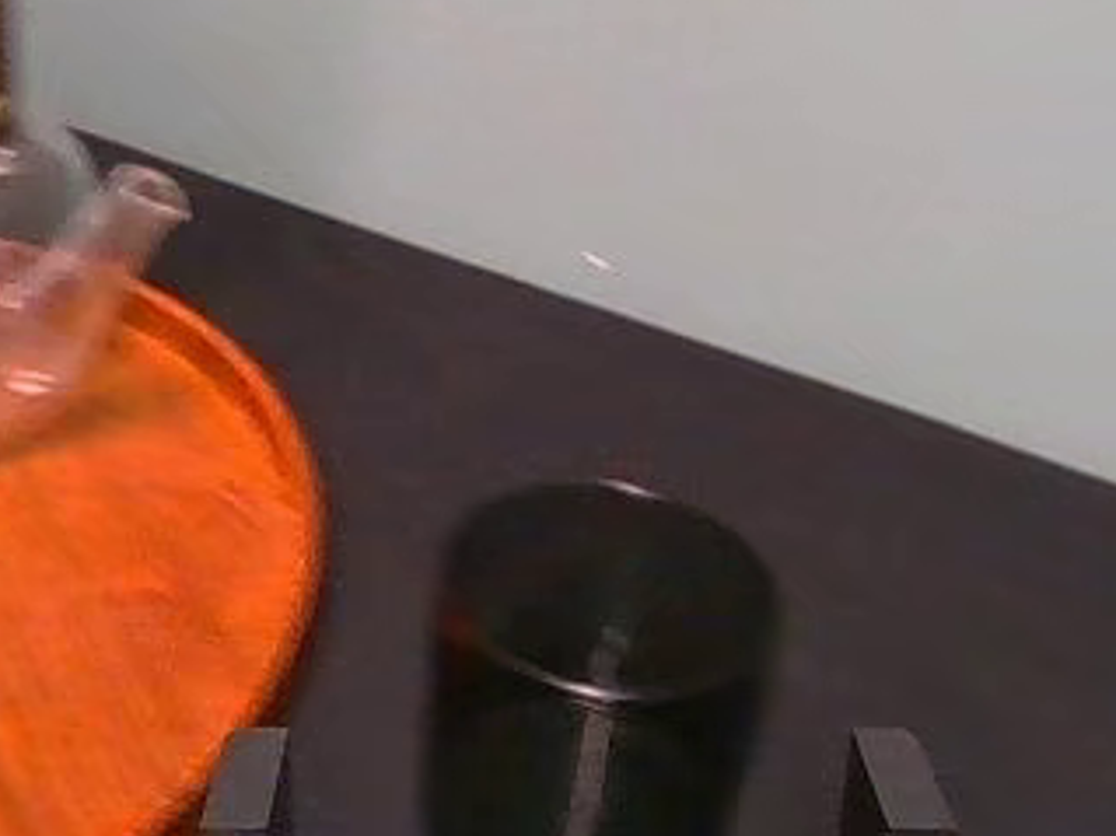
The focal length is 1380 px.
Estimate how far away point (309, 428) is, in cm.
40.2
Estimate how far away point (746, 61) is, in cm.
44.4
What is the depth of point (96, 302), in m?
0.344
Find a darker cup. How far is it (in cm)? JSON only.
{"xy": [603, 613], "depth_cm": 29.6}
